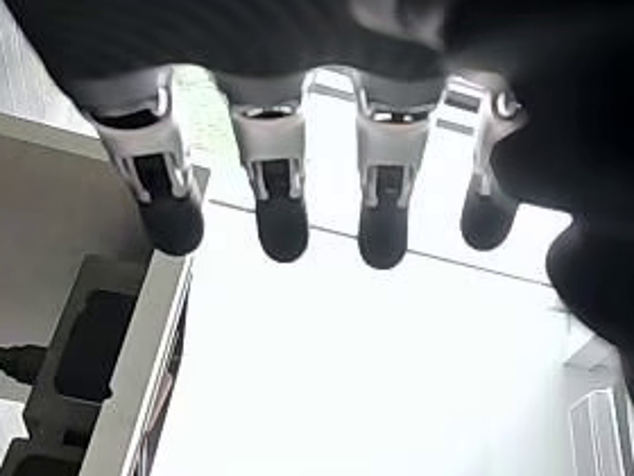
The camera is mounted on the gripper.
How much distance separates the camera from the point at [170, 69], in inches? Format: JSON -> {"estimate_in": 4.6}
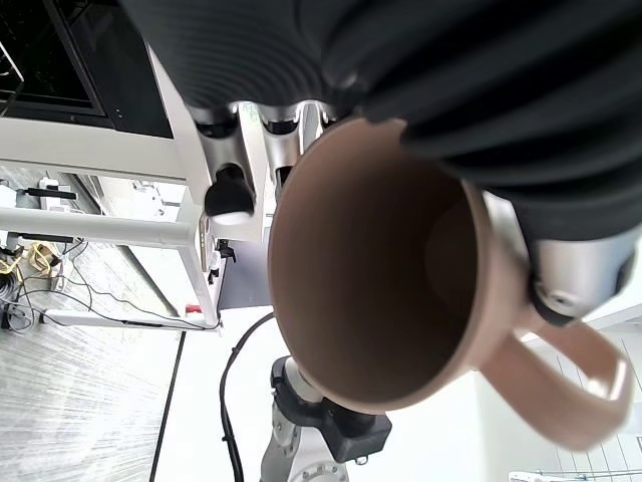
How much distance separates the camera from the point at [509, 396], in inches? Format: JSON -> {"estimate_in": 3.5}
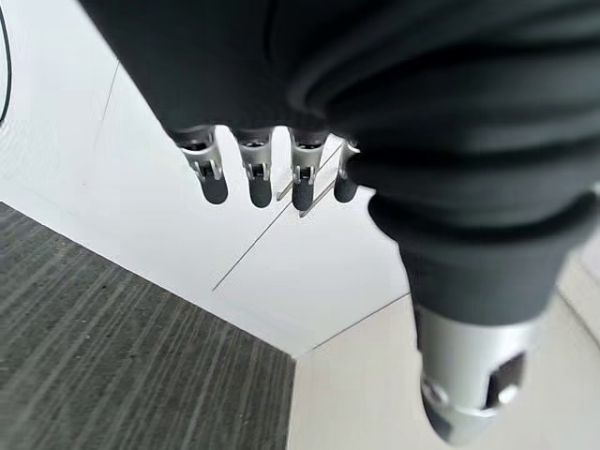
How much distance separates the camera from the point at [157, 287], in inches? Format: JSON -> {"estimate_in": 31.8}
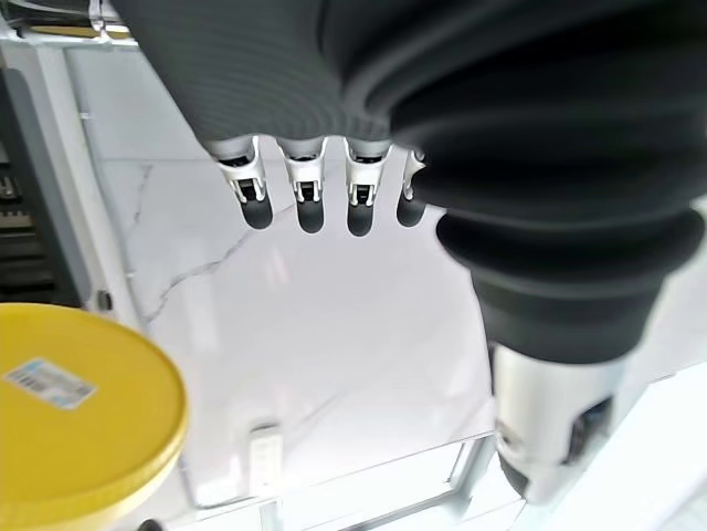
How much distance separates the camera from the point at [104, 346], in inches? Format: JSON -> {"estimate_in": 10.9}
